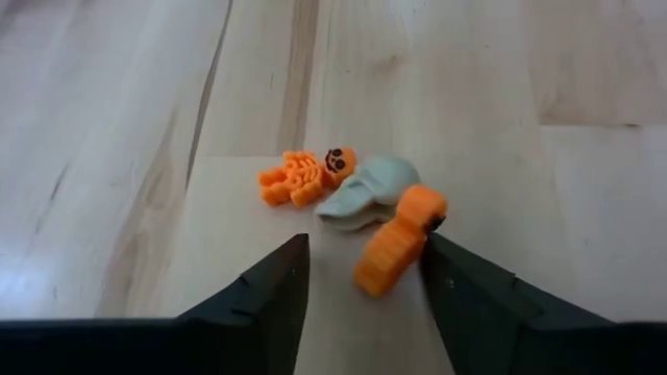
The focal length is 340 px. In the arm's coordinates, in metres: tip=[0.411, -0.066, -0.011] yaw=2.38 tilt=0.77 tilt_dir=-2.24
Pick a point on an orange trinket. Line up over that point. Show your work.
Orange trinket: at (399, 239)
Where the gripper would land: (367, 249)
Offset right in the picture ≈ 0.009 m
Offset up in the picture ≈ -0.002 m
Picture right, in the arm's axes = (cos(yaw), sin(yaw)) = (cos(2.38), sin(2.38)) = (-0.724, 0.690)
Picture up, in the arm's axes = (-sin(yaw), cos(yaw)) = (-0.690, -0.724)
Move = offset right × picture right + offset up × picture up = 0.009 × (-0.724, 0.690) + (-0.002) × (-0.690, -0.724) = (-0.005, 0.008) m
Goal = tip + move = (0.411, -0.066) + (-0.005, 0.008) = (0.406, -0.058) m
Length of the move = √((-0.005)² + 0.008²) = 0.009 m
Lined up already (within 0.02 m)? 0.009 < 0.02, so yes
